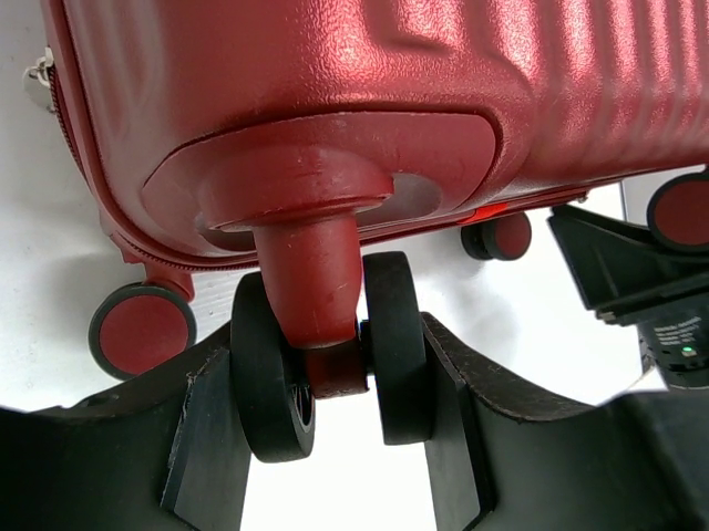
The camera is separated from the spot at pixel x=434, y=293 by 17 inches.
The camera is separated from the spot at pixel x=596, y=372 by 24 inches.
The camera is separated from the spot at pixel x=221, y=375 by 4 inches.
